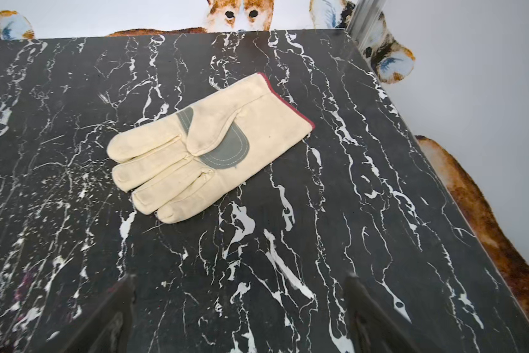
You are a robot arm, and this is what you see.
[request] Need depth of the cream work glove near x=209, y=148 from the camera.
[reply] 10.5 in.
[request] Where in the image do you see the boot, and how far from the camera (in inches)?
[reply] I don't see the boot anywhere in the frame.
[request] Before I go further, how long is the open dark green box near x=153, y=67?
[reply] No open dark green box in view, so I can't say.
